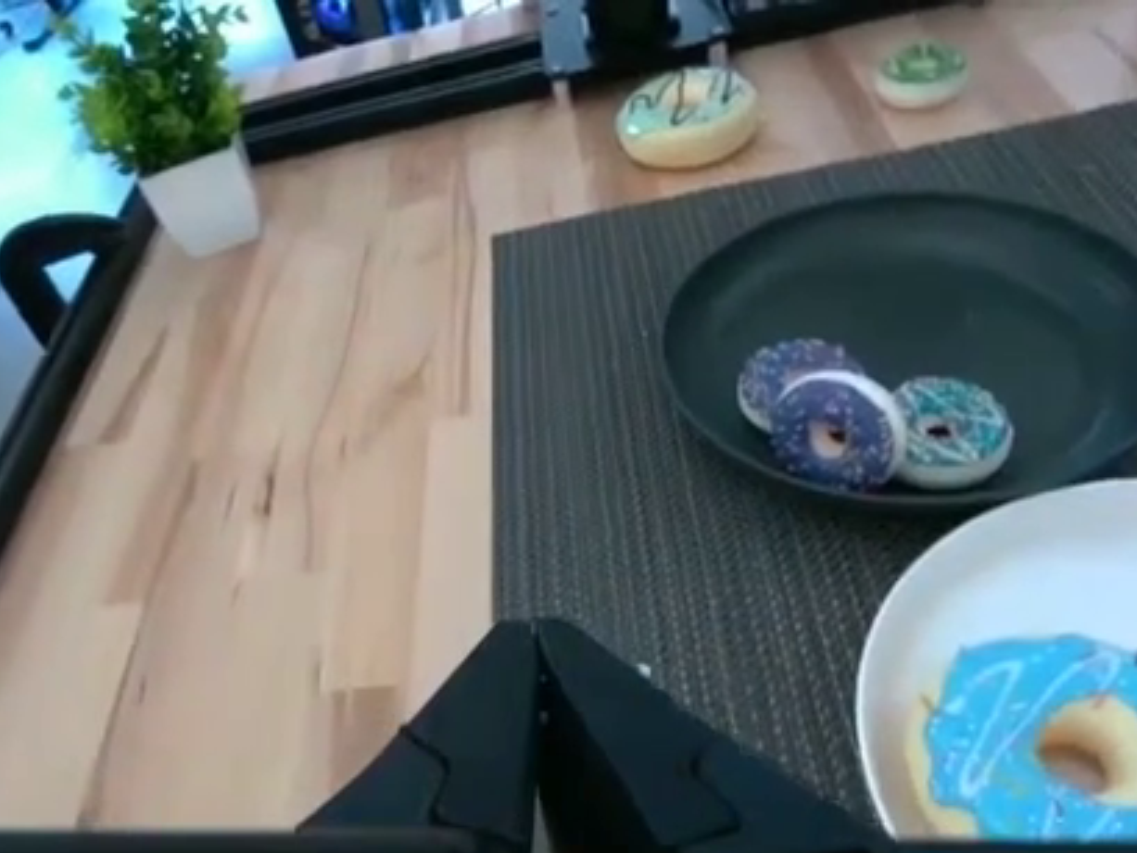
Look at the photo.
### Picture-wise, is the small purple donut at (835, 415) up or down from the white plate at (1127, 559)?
up

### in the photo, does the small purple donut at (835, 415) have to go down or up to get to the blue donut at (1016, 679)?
down

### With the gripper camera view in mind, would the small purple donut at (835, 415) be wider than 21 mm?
yes

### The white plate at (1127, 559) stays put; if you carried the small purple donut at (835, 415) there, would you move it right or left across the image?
right

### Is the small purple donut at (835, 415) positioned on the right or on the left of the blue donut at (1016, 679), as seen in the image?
left

